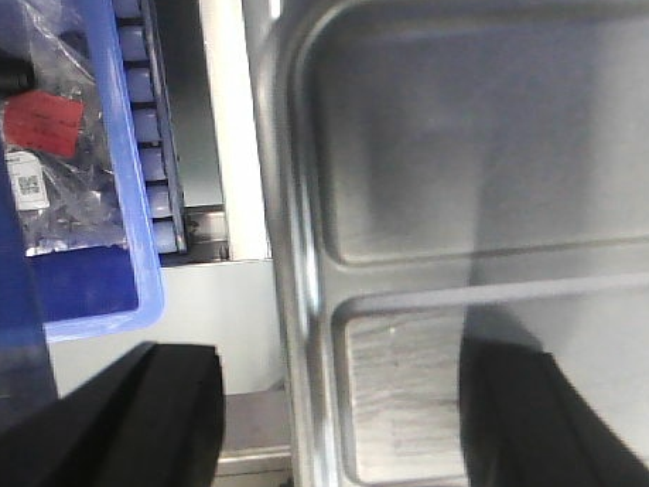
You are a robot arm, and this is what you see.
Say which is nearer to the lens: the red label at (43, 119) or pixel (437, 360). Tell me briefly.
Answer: Pixel (437, 360), by the look of it.
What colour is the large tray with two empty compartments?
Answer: The large tray is grey.
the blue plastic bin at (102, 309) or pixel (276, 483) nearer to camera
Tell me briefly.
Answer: Pixel (276, 483) is closer.
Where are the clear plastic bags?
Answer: The clear plastic bags are in the bin on the left.
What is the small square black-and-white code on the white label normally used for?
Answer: Being scanned to read information
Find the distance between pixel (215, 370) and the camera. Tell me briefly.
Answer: 11.7 cm from the camera.
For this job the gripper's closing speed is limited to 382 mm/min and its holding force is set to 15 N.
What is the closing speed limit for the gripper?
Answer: 382 mm/min
